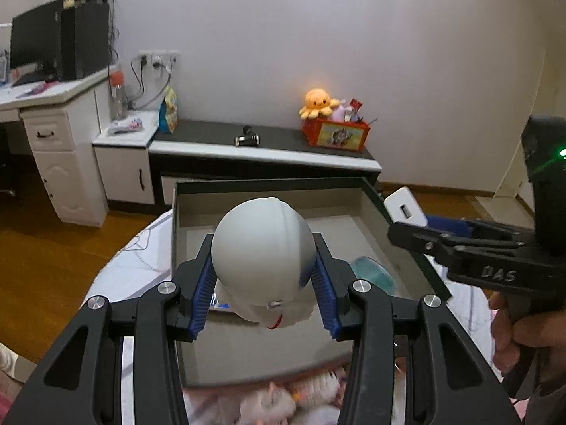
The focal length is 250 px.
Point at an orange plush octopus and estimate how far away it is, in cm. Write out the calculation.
Pixel: (319, 102)
Edge pixels: (304, 98), (329, 116)
Size in the image = √((329 - 304)² + (116 - 98)²) = 31 px
Actual size ≈ 15.6 cm
Depth = focal length · actual size / size in the image = 250 · 15.6 / 31 = 125.8 cm
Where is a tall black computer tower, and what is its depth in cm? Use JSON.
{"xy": [84, 24], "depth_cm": 72.9}
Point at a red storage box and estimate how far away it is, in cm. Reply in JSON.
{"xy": [321, 133], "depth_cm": 123.6}
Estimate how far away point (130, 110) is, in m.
1.248
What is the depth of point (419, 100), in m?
1.374
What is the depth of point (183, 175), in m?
1.119
